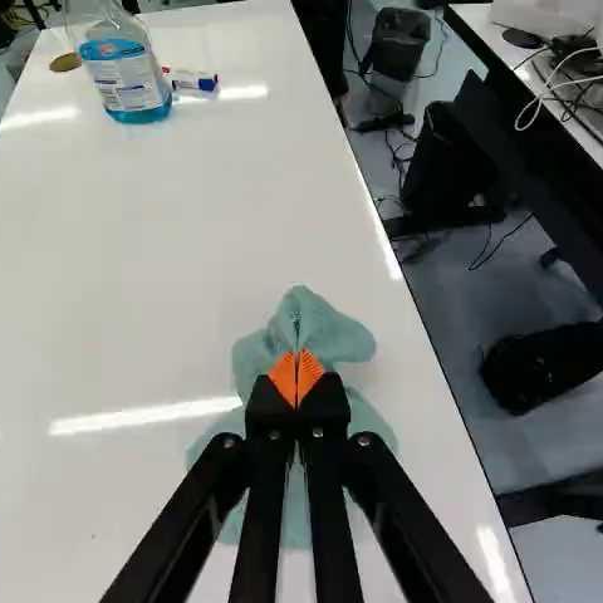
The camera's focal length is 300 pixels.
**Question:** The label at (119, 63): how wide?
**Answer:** 3.8 in.

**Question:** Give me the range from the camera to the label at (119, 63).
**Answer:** 16.9 in.

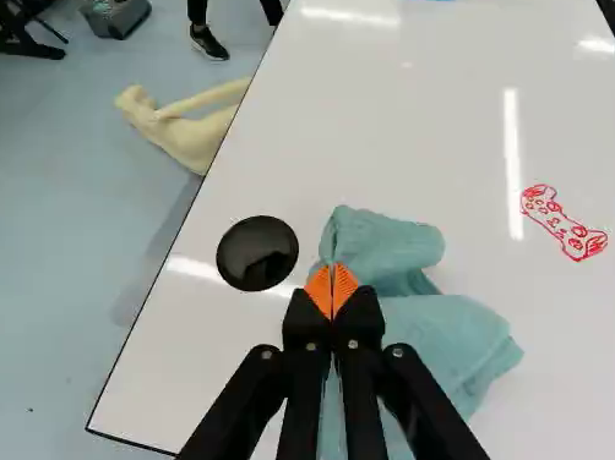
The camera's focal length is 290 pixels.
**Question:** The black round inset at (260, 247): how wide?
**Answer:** 3.4 in.

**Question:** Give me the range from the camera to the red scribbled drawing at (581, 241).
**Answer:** 12.6 in.

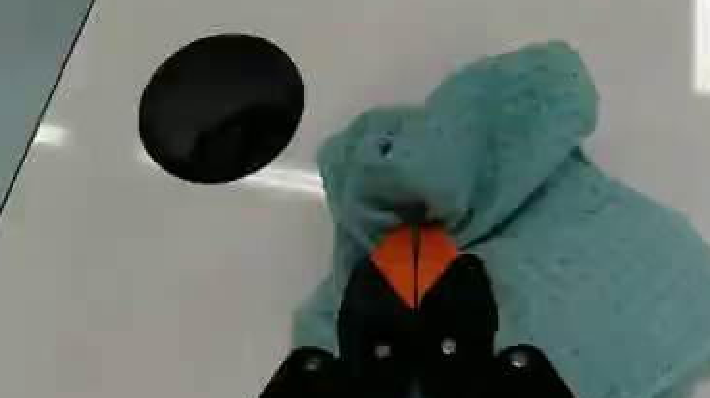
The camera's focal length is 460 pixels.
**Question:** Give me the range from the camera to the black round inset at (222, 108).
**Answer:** 9.8 in.

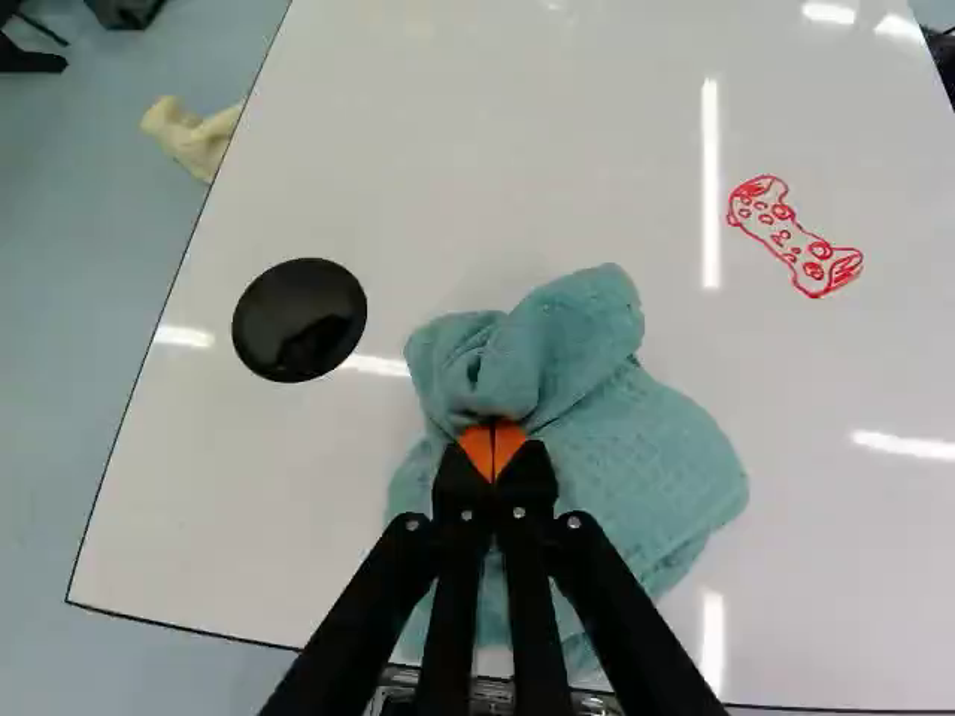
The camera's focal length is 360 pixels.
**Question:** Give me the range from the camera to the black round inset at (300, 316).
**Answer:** 9.3 in.

